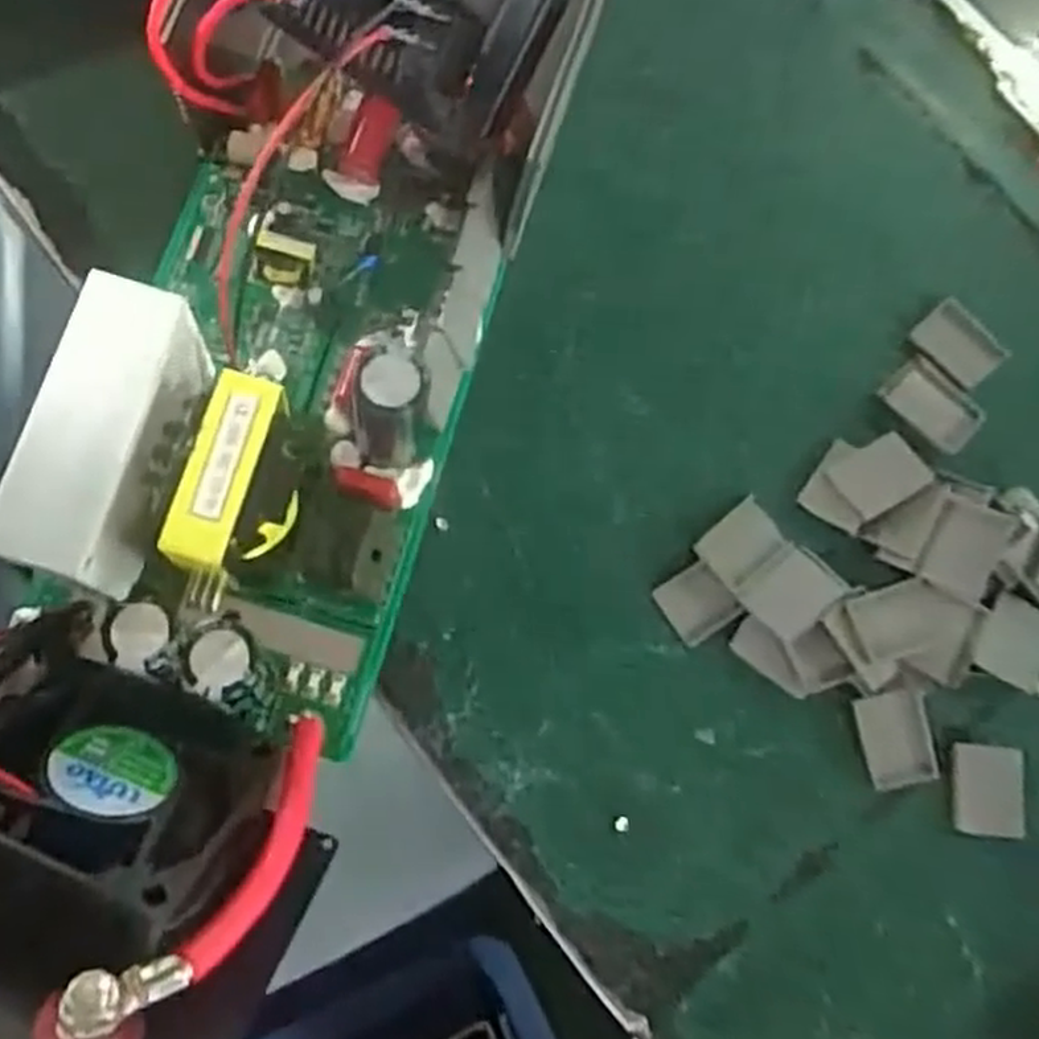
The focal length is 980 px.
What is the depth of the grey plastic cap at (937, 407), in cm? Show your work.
Endpoints: (891, 374), (970, 441)
Physical size ≈ 3.0 cm
Size in pixels = √((970 − 891)² + (441 − 374)²) = 104 px
Distance = focal length × physical size / size in pixels = 980 × 3.0 / 104 = 28.3 cm
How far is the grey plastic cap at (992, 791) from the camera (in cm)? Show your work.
Endpoints: (987, 745), (987, 839)
Physical size ≈ 2.6 cm
Size in pixels = 839 − 745 = 94 px
Distance = focal length × physical size / size in pixels = 980 × 2.6 / 94 = 27.1 cm
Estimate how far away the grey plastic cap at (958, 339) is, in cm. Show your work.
Endpoints: (925, 313), (989, 377)
Physical size ≈ 2.7 cm
Size in pixels = √((989 − 925)² + (377 − 313)²) = 91 px
Distance = focal length × physical size / size in pixels = 980 × 2.7 / 91 = 29.1 cm
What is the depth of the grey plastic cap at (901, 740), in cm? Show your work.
Endpoints: (884, 691), (906, 789)
Physical size ≈ 2.7 cm
Size in pixels = √((906 − 884)² + (789 − 691)²) = 100 px
Distance = focal length × physical size / size in pixels = 980 × 2.7 / 100 = 26.5 cm
